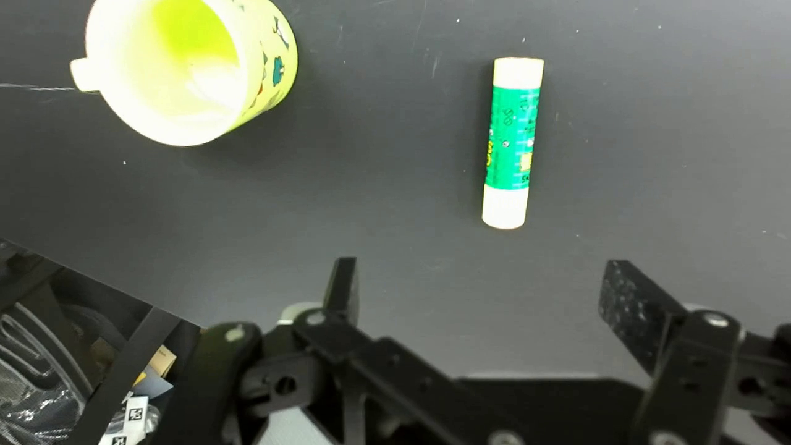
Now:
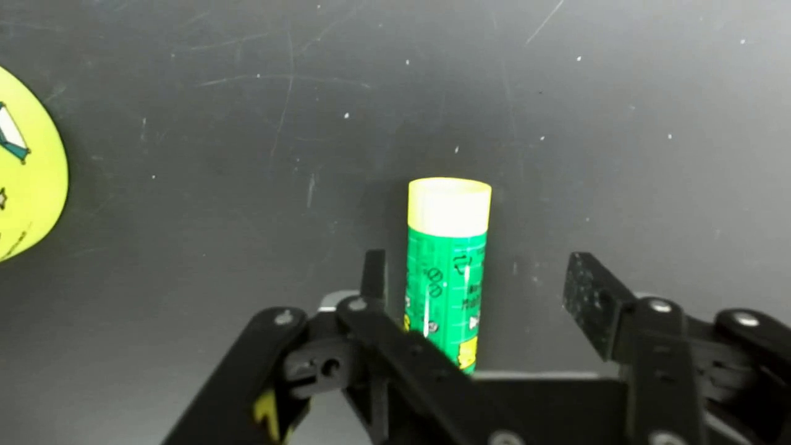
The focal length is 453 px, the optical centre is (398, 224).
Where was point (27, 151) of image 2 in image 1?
[289, 45]
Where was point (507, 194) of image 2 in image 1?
[553, 66]
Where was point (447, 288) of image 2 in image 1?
[516, 119]
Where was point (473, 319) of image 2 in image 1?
[530, 140]
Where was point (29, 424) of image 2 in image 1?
[265, 216]
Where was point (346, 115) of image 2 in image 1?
[457, 20]
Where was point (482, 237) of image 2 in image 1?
[537, 90]
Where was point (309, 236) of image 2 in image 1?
[432, 97]
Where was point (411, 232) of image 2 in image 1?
[495, 88]
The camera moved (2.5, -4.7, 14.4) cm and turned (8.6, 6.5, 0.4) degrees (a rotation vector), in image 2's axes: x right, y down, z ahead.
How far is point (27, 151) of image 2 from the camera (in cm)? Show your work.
Match in image 1: (289, 45)
Lens distortion: small
Corrected for the turn = (289, 45) rotated by (-8.6, -6.5, -0.4) degrees = (238, 116)
Shift in x = 238 - 27 = 211 px
Pixels from centre = 238 - 398 = -160 px
Depth = (focal length · move right - pixels from centre · move ahead) / shift = (453 · 2.5 - (-160) · 14.4) / 211 = (1132.5 - (-2304)) / 211 = 3436.5 / 211 = 16.3 cm
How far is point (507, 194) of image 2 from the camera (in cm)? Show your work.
Match in image 1: (553, 66)
Lens distortion: small
Corrected for the turn = (553, 66) rotated by (-8.6, -6.5, -0.4) degrees = (492, 142)
Shift in y = 142 - 194 = -52 px
Pixels from centre = 142 - 224 = -82 px
Depth = (focal length · move down - pixels from centre · move ahead) / shift = (453 · (-4.7) - (-82) · 14.4) / (-52) = (-2129.1 - (-1180.8)) / (-52) = -948.3 / (-52) = 18.2 cm
